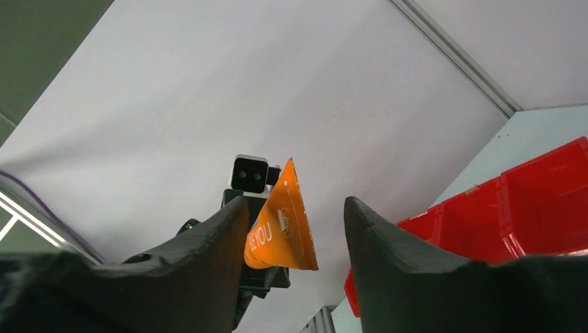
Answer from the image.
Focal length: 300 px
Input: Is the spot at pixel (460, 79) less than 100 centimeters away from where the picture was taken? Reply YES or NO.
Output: YES
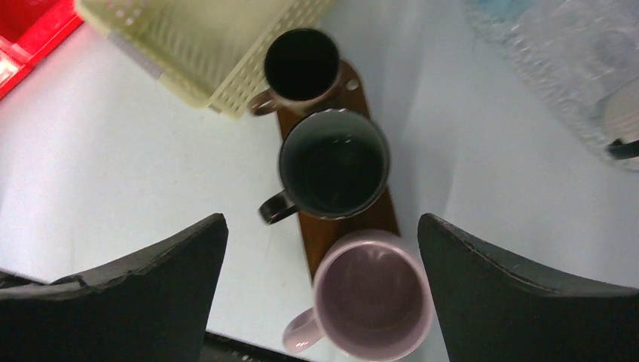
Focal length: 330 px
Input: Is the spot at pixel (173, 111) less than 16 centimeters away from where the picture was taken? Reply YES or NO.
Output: NO
